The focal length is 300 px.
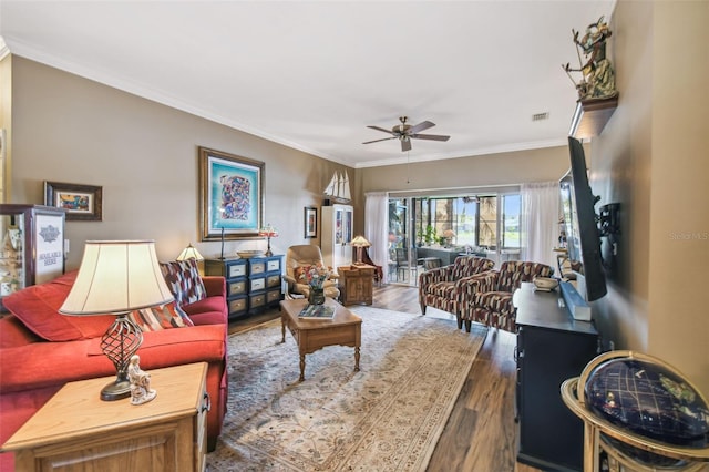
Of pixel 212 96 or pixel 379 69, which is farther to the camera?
pixel 212 96

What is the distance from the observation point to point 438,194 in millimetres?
6512

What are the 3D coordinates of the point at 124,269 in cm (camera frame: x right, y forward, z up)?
(-98, 126, -14)

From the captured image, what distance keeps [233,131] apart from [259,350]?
3.21 meters

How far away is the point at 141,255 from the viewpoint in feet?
4.32

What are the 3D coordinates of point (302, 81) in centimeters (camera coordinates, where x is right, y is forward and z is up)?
(-56, 323, 169)

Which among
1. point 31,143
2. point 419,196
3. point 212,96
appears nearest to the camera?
point 31,143

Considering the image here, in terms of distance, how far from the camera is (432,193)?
6.55 metres

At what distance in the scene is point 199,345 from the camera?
5.30 ft

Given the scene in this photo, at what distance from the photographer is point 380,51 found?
265cm

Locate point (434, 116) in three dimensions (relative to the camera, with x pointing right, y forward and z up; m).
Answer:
(1.14, 4.18, 1.69)

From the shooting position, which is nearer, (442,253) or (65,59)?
(65,59)

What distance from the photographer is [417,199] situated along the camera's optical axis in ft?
23.2

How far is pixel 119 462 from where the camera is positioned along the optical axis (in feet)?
3.67

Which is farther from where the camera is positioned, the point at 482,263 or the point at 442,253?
the point at 442,253

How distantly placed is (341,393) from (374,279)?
15.1 feet

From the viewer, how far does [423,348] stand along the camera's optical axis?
11.0 feet

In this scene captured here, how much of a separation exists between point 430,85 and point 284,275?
3.48 metres

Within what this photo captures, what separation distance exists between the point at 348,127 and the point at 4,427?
14.8ft

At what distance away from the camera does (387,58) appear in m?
2.76

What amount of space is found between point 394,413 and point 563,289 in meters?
1.78

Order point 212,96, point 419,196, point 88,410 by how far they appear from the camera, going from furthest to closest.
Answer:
point 419,196
point 212,96
point 88,410

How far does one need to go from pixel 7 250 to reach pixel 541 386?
3.68 metres
